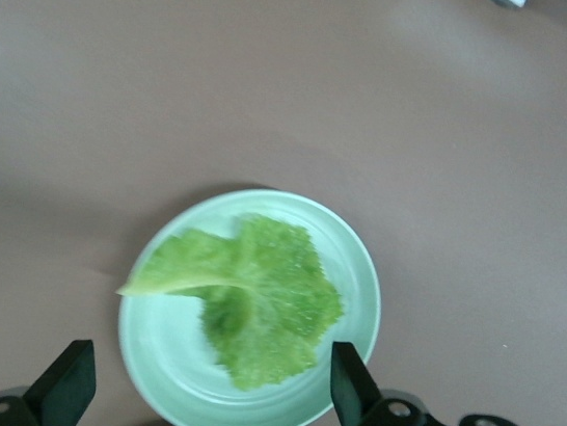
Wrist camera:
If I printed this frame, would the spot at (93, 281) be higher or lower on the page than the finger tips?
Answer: higher
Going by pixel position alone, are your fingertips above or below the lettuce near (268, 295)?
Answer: below
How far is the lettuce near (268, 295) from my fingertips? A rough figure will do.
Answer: 14 cm
